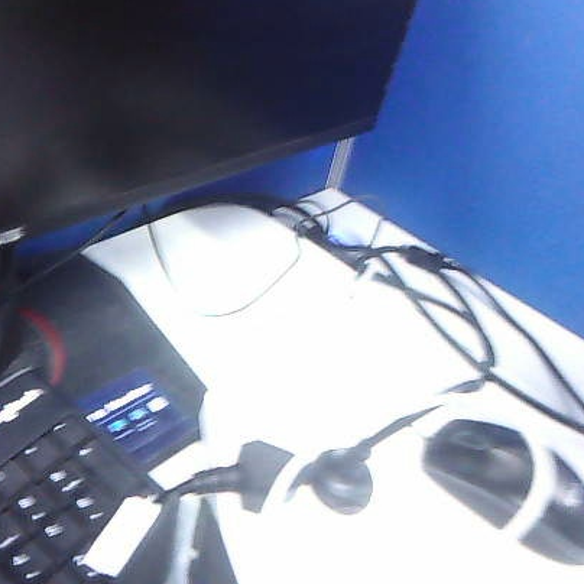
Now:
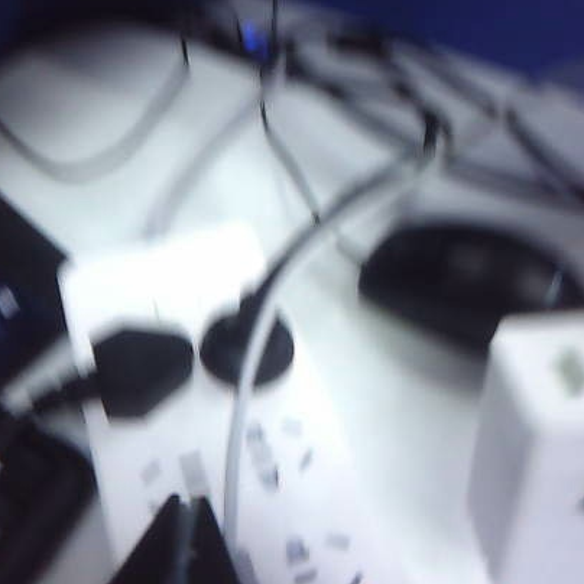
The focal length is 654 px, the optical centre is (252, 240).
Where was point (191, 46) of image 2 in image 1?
[302, 241]
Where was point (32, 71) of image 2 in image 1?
[182, 226]
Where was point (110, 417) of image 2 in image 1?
[243, 507]
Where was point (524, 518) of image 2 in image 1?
out of view
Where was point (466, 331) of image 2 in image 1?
[501, 516]
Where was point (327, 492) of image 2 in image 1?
out of view
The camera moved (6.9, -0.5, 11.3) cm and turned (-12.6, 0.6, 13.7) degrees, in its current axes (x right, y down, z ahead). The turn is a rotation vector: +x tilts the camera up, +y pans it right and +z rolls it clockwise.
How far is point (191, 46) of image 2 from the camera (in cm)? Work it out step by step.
Same point in image 1: (302, 241)
Lens distortion: small
Corrected for the turn = (302, 241) rotated by (12.6, -0.6, -13.7) degrees = (278, 85)
Shift in x = 278 - 191 = 87 px
Pixels from centre = 278 - 252 = 26 px
Depth = (focal length * move right - pixels from centre * move ahead) / shift = (654 * 6.9 - 26 * 11.3) / 87 = (4512.6 - 293.8) / 87 = 4218.8 / 87 = 48.5 cm
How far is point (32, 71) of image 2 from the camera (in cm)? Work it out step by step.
Same point in image 1: (182, 226)
Lens distortion: small
Corrected for the turn = (182, 226) rotated by (12.6, -0.6, -13.7) degrees = (154, 99)
Shift in x = 154 - 32 = 122 px
Pixels from centre = 154 - 252 = -98 px
Depth = (focal length * move right - pixels from centre * move ahead) / shift = (654 * 6.9 - (-98) * 11.3) / 122 = (4512.6 - (-1107.4)) / 122 = 5620 / 122 = 46.1 cm
